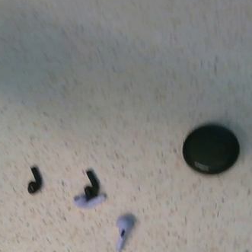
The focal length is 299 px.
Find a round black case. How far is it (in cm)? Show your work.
Position in the image: (211, 147)
Endpoints: (192, 167), (230, 130)
Apparent size = sqrt((230 - 192)^2 + (167 - 130)^2) = 53 px
Actual size ≈ 4.7 cm
Depth = focal length * actual size / apparent size = 299 * 4.7 / 53 = 26.5 cm
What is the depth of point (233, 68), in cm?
29.7
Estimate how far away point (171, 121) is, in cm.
30.5
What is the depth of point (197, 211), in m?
0.28
